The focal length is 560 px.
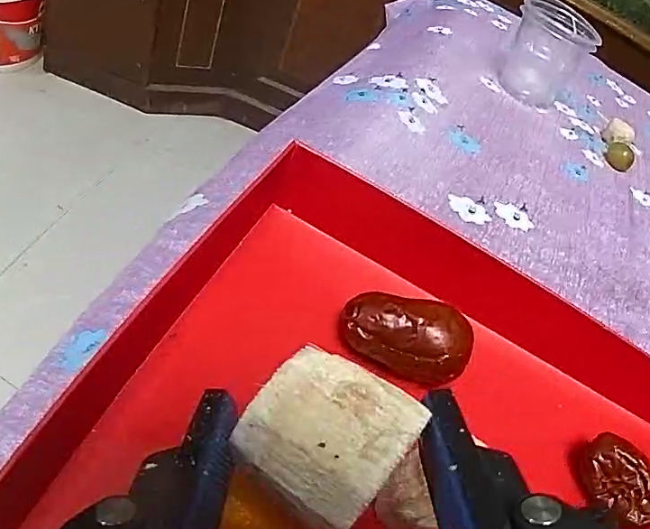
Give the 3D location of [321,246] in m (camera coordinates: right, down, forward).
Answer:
(-0.001, -0.007, 0.230)

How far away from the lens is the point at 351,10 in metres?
1.294

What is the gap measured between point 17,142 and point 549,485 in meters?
1.486

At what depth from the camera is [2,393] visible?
2.842 feet

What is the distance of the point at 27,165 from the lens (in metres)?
1.250

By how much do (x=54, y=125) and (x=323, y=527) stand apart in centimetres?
154.4

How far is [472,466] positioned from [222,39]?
1539 mm

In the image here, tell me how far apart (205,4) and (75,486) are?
1447 millimetres

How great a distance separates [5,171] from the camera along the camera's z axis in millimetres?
1216

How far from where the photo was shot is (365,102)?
0.344 meters

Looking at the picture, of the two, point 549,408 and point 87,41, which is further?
point 87,41

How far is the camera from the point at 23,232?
111.8 centimetres

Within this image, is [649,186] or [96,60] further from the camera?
[96,60]

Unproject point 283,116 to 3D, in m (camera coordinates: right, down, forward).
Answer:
(-0.025, -0.090, 0.331)

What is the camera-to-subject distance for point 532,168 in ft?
1.222

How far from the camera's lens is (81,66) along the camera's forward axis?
1.477 m

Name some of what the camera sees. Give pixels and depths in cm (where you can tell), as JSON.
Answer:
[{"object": "red tray", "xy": [503, 275], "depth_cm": 21.6}, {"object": "clear plastic jar", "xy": [548, 60]}, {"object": "flowered cloth", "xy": [602, 230], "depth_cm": 34.4}]

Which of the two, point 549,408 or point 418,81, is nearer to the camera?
point 549,408
